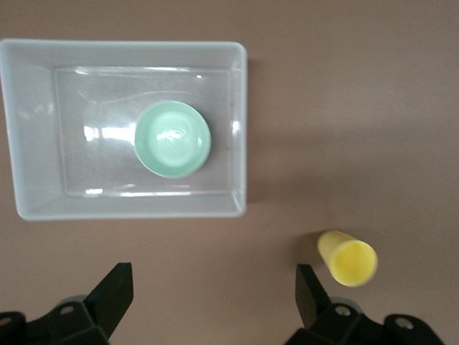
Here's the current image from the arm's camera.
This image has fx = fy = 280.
If one arm comes in from the left edge of the photo and another from the right, which arm is nearer to the cup, left or right? Answer: Right
Does the cup come after or before the image centre in a right-to-left scan? Answer: Before
